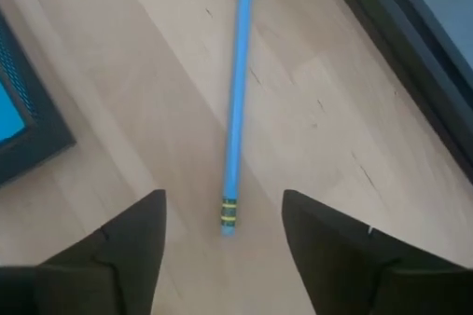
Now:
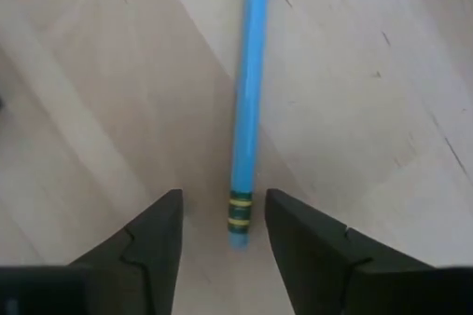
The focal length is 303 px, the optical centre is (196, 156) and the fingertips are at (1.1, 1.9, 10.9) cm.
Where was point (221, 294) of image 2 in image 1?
[214, 270]
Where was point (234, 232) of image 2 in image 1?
[224, 225]
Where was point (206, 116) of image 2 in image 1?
[207, 151]
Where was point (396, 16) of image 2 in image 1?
[324, 92]
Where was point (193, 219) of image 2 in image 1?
[197, 217]
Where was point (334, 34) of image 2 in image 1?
[287, 101]
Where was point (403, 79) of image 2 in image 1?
[331, 128]
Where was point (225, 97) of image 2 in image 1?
[220, 140]
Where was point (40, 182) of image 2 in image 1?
[99, 191]
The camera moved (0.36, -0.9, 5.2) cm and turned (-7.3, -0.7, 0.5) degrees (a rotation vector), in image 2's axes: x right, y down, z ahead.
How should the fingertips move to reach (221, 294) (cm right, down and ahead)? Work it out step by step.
Match in image 1: (214, 270)
Lens distortion: small
Corrected for the turn = (214, 270) rotated by (7.3, 0.7, -0.5) degrees = (218, 228)
Shift in y = 228 - 294 = -66 px
Pixels from centre = 228 - 156 = 72 px
Depth = (focal length · move down - pixels from centre · move ahead) / shift = (303 · (-0.9) - 72 · 5.2) / (-66) = (-272.7 - 374.4) / (-66) = -647.1 / (-66) = 9.8 cm
Right of the camera = (x - centre x) · depth / focal length = (221 - 196) · 9.8 / 303 = 0.8 cm
Down from the camera = (y - centre y) · depth / focal length = (294 - 156) · 9.8 / 303 = 4.5 cm
From the fingertips = (right, down, depth) - fingertips = (0.8, 4.5, 9.8) - (1.1, 1.9, 10.9) = (-0.3, 2.6, -1.1) cm
Between the fingers? no
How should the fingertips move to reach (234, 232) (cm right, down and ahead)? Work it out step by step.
Match in image 1: (224, 225)
Lens distortion: small
Corrected for the turn = (224, 225) rotated by (7.3, 0.7, -0.5) degrees = (228, 185)
Shift in y = 185 - 232 = -47 px
Pixels from centre = 185 - 156 = 29 px
Depth = (focal length · move down - pixels from centre · move ahead) / shift = (303 · (-0.9) - 29 · 5.2) / (-47) = (-272.7 - 150.8) / (-47) = -423.5 / (-47) = 9.0 cm
Right of the camera = (x - centre x) · depth / focal length = (234 - 196) · 9.0 / 303 = 1.1 cm
Down from the camera = (y - centre y) · depth / focal length = (232 - 156) · 9.0 / 303 = 2.3 cm
From the fingertips = (right, down, depth) - fingertips = (1.1, 2.3, 9.0) - (1.1, 1.9, 10.9) = (0.0, 0.4, -1.9) cm
Between the fingers? yes
